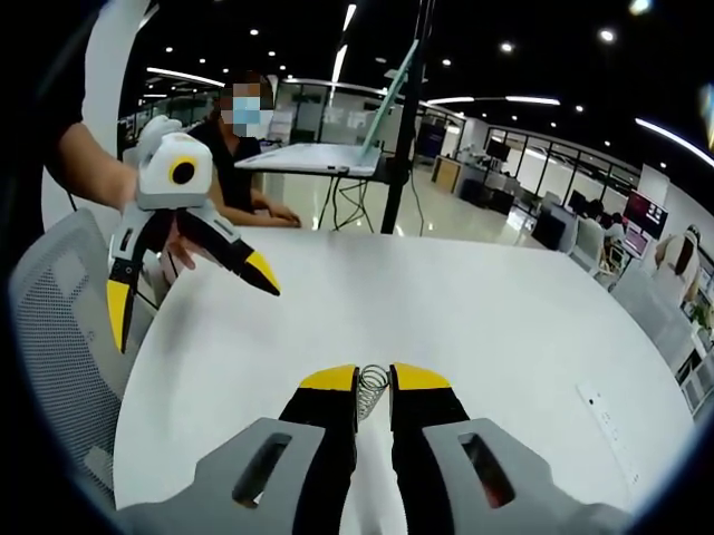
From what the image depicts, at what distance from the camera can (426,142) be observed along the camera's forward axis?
5.237 m

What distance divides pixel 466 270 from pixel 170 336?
1.693 ft

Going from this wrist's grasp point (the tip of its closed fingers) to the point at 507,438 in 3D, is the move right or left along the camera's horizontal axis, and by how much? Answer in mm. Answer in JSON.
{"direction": "right", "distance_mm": 35}

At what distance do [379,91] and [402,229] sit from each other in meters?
4.001

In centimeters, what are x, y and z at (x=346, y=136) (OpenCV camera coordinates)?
(-45.2, -291.5, 486.0)

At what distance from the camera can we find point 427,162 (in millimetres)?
5443

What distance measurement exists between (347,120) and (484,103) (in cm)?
340.3

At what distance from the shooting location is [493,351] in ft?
0.902

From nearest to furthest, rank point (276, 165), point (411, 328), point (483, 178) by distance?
point (411, 328), point (276, 165), point (483, 178)

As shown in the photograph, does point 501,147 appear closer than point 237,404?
No

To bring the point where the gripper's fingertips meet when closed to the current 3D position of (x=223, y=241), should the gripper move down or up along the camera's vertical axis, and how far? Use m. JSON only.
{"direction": "up", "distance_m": 0.082}

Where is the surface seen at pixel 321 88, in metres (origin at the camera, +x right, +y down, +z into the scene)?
(-1.033, -4.090, 4.355)

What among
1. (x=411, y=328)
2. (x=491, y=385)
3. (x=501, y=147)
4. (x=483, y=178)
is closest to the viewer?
(x=491, y=385)

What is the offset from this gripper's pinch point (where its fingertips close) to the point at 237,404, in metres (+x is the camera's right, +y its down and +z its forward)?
(-0.123, 0.067, 0.040)

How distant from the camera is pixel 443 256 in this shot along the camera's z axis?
0.492m

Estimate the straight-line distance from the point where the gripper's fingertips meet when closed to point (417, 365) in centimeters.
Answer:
14.2

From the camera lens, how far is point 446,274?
42.8 centimetres

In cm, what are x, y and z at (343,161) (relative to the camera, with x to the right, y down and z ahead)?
(-4.1, -18.3, 39.4)

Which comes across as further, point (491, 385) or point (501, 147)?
point (501, 147)

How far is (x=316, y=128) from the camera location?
15.782 feet

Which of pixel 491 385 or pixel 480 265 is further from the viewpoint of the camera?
pixel 480 265

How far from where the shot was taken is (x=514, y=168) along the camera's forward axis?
15.668ft

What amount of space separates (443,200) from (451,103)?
306.6 centimetres

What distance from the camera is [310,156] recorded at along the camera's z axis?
435mm

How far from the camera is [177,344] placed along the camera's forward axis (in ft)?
0.637

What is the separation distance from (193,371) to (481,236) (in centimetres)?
331.2

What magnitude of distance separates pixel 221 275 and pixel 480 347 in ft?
1.268
